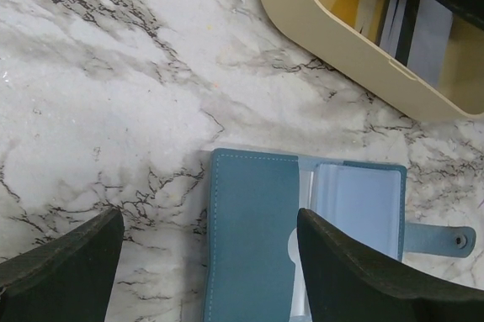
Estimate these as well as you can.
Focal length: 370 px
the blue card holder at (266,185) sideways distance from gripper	right 3 cm
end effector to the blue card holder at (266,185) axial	4 cm
